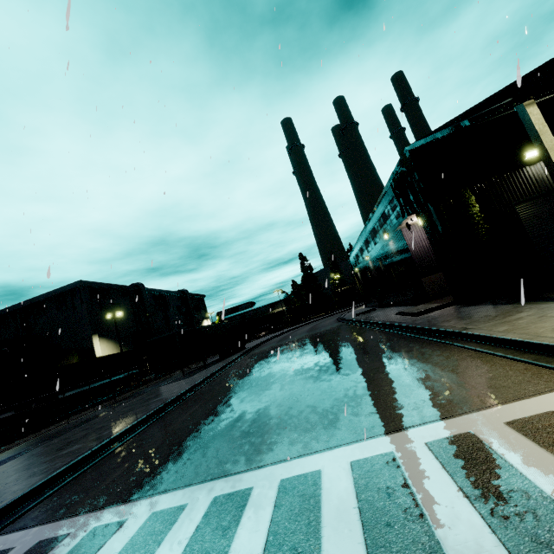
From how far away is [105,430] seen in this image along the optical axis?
10.7 metres

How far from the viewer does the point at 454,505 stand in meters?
2.68

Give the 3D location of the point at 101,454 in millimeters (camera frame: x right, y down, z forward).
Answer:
(-5171, 5248, 8172)

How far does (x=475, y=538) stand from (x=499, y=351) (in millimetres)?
5120

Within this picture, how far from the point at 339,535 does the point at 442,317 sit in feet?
35.8

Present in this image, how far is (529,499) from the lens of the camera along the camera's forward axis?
249 cm

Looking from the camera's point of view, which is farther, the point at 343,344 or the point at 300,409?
the point at 343,344

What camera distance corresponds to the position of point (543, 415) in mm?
3578

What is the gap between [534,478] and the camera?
2.69 metres

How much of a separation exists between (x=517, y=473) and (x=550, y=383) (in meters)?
2.35

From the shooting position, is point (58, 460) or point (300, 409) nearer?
point (300, 409)

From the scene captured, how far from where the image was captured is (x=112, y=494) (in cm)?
538

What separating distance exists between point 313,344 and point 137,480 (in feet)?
47.6

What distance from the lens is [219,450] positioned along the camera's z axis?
19.2 feet

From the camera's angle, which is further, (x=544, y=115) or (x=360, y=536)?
(x=544, y=115)

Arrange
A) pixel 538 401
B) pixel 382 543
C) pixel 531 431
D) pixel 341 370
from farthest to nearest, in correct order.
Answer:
pixel 341 370, pixel 538 401, pixel 531 431, pixel 382 543

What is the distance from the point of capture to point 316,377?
9398 millimetres

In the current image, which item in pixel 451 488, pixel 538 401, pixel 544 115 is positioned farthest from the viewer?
pixel 544 115

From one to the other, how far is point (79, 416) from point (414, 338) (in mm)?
21310

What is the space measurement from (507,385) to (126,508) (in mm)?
6729

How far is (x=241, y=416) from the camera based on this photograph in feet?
25.3

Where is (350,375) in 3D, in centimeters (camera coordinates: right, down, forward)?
(221, 297, 837)

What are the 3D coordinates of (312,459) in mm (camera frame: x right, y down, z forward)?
(549, 2855, 4340)
